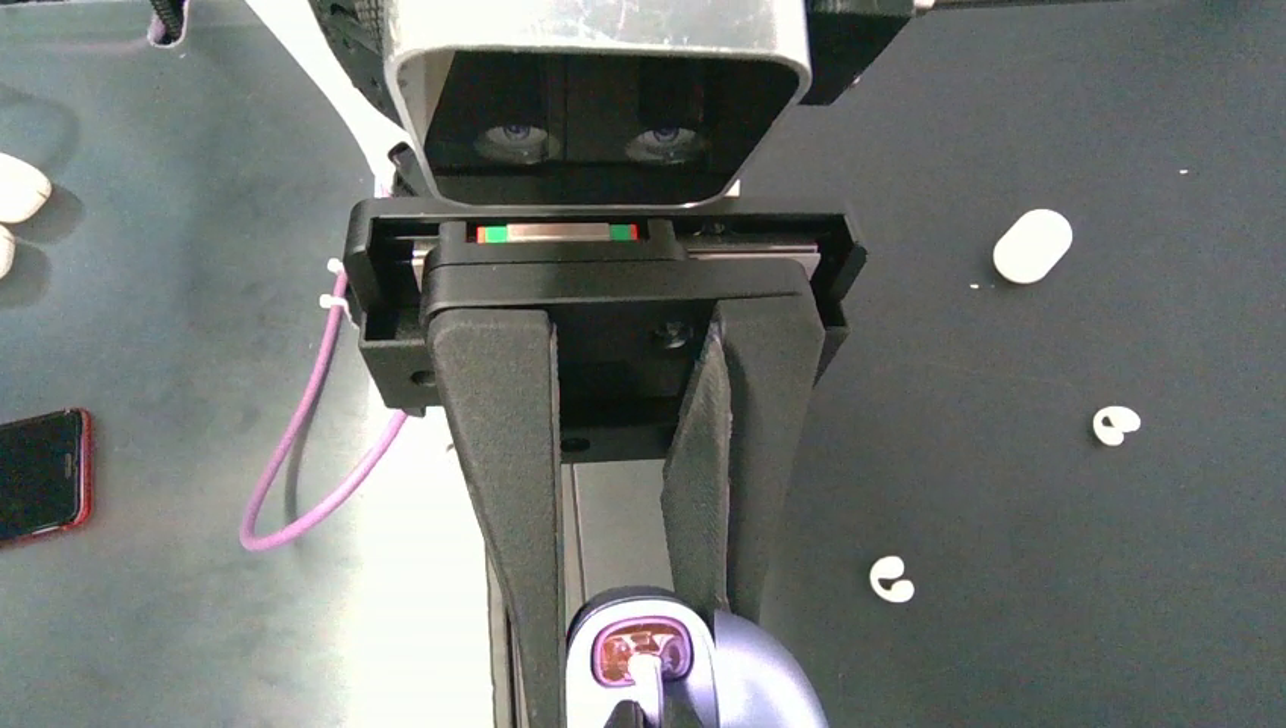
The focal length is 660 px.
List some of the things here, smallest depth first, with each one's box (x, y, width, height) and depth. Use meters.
1. black smartphone: [0, 410, 91, 134]; 0.403 m
2. white rounded object: [869, 555, 45, 49]; 0.406 m
3. white rounded object: [1092, 405, 50, 42]; 0.452 m
4. white rounded object: [993, 209, 81, 76]; 0.480 m

